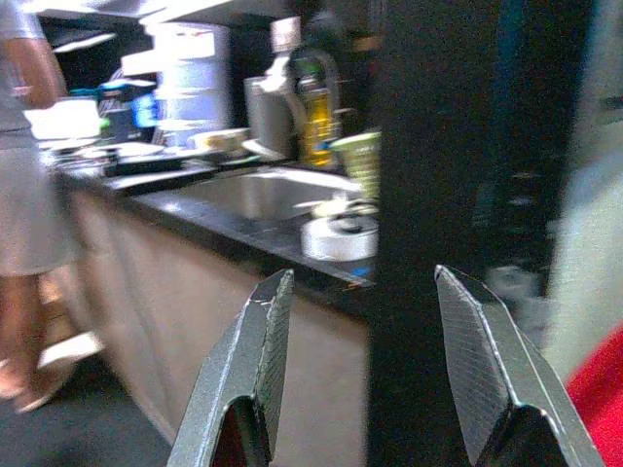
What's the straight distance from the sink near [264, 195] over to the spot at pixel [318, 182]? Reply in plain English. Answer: The straight-line distance between the sink near [264, 195] and the spot at pixel [318, 182] is 15.0 cm.
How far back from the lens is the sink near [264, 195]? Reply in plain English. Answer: Seen from the camera, the sink near [264, 195] lies at a depth of 99.2 cm.
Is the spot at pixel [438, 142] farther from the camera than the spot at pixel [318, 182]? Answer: no
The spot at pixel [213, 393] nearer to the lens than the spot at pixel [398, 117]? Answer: yes
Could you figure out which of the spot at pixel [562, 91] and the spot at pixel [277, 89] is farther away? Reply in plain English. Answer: Looking at the spot at pixel [562, 91] and the spot at pixel [277, 89], the one further back is the spot at pixel [277, 89].
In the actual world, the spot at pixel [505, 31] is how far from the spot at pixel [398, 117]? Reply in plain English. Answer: The spot at pixel [505, 31] and the spot at pixel [398, 117] are 7.8 cm apart.
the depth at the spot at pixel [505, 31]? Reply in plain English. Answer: Judging by eye, the spot at pixel [505, 31] is 21.2 cm from the camera.
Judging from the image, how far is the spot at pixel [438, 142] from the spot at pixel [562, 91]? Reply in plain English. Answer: Between the spot at pixel [438, 142] and the spot at pixel [562, 91], the distance is 7.0 cm.
